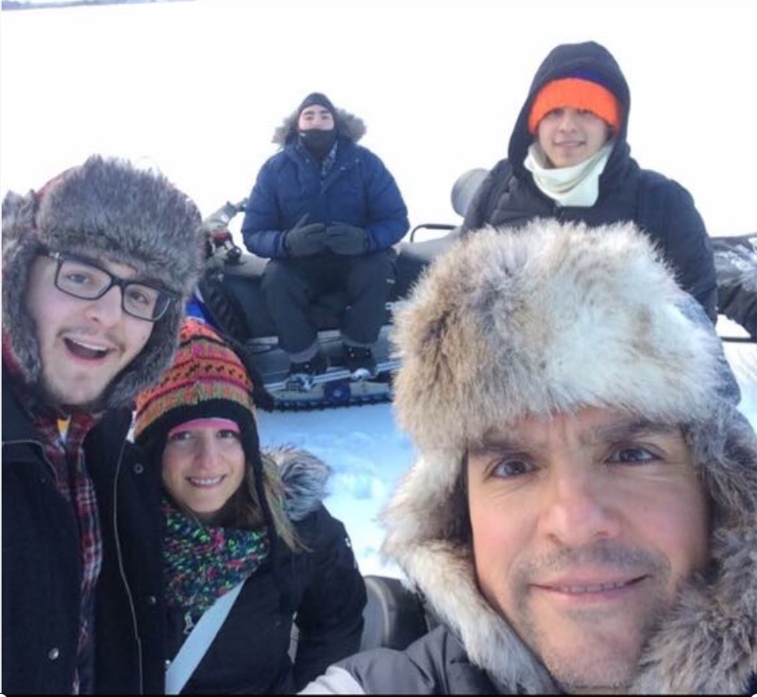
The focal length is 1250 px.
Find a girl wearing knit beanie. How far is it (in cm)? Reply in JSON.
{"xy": [244, 533], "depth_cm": 230.8}
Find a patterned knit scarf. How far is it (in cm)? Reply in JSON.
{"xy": [206, 561], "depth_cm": 222.4}
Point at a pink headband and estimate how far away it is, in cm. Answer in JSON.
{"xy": [206, 425], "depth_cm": 231.2}
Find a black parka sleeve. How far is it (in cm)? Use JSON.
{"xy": [328, 599], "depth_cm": 240.4}
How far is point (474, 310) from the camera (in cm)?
181.9
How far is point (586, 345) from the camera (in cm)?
178.4
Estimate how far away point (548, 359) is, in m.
1.79
